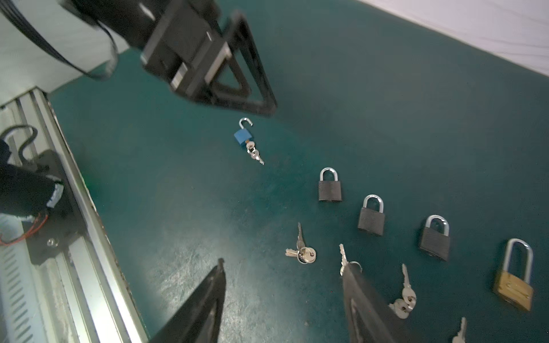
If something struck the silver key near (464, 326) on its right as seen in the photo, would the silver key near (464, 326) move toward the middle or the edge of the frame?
the middle
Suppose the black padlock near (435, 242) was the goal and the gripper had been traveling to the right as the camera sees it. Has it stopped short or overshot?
stopped short
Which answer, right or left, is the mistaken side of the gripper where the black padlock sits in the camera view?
left
